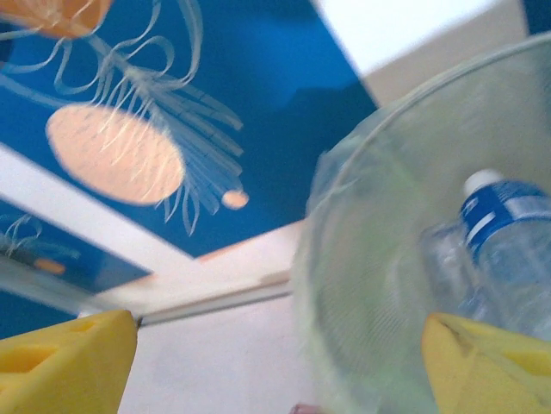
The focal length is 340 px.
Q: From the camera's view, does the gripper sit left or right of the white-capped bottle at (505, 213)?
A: left
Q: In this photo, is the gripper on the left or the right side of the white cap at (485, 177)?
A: left
